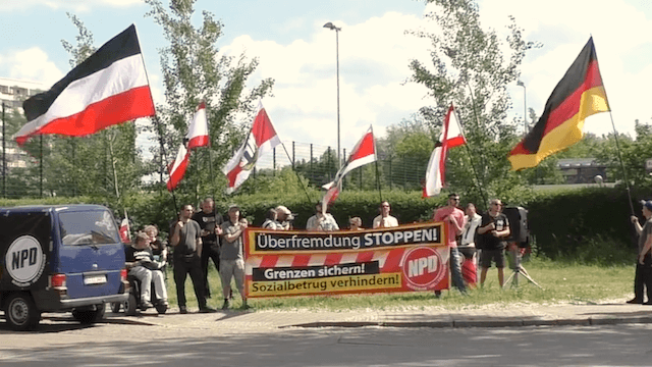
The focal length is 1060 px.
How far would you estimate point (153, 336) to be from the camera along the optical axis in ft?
48.5

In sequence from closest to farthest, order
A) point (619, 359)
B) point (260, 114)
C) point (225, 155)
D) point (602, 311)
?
point (619, 359), point (602, 311), point (260, 114), point (225, 155)

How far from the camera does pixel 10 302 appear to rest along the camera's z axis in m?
16.4

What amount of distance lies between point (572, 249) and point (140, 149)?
13630mm

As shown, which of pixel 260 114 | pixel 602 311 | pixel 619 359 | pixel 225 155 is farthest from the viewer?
pixel 225 155

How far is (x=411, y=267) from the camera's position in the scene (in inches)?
742

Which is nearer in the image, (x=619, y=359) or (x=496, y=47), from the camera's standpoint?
(x=619, y=359)

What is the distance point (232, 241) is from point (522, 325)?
219 inches

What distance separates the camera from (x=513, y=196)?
29297 millimetres

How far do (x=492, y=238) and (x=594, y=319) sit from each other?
15.9ft

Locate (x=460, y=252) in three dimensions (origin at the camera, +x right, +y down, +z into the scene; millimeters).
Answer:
(2554, 1301, 19969)

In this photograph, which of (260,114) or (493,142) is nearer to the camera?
(260,114)

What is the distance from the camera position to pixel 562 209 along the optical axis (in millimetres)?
33625

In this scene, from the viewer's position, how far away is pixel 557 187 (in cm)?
3772

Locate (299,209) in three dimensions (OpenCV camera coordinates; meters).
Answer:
(-0.90, 0.87, 35.16)

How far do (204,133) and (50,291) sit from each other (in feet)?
18.7

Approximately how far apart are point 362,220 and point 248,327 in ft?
63.0

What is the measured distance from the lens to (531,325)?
15211 millimetres

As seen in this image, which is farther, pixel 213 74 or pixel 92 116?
pixel 213 74

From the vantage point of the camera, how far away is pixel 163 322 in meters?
16.6

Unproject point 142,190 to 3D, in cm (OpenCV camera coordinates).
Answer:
(-538, 19, 3086)

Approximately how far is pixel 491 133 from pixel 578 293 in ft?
33.9

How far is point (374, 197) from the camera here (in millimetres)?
35062
